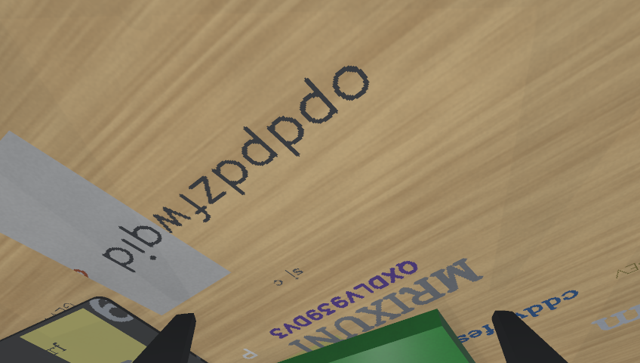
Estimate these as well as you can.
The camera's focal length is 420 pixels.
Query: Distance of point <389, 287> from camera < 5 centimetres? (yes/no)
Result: no
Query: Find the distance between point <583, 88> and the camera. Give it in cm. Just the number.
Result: 8.0
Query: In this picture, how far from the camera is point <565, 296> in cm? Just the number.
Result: 12.3
